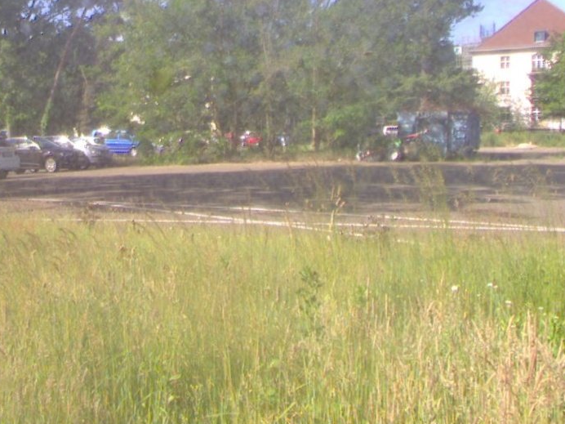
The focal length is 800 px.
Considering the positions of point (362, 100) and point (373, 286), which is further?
point (362, 100)

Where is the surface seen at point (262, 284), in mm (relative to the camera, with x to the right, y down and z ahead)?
(-150, 476, 5634)

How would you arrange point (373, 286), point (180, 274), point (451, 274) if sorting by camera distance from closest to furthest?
point (451, 274)
point (373, 286)
point (180, 274)

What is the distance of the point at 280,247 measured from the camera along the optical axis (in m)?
7.51

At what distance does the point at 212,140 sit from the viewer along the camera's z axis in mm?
33573

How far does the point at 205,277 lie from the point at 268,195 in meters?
9.73

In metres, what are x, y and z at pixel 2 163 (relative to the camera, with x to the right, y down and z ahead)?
(-8.83, -1.40, 24.37)

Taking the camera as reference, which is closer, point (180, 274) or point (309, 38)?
point (180, 274)

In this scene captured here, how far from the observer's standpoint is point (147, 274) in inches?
229

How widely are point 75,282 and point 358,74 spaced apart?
2606 centimetres

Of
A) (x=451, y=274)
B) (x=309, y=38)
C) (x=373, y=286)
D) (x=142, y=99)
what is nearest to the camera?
(x=451, y=274)

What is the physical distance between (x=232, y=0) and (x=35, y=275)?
2593cm

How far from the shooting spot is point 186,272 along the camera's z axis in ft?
18.7

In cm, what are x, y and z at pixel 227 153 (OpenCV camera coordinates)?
(-220, -224, 3218)

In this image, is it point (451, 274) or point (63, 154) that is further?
point (63, 154)

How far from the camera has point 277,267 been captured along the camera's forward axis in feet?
20.1

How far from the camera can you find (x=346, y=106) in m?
29.1

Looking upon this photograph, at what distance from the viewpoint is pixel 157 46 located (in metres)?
33.3

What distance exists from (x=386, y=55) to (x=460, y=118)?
3.63 meters

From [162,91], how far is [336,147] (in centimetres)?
695

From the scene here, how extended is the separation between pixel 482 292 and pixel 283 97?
26813mm

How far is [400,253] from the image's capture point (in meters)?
6.39

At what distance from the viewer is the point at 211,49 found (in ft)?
97.2
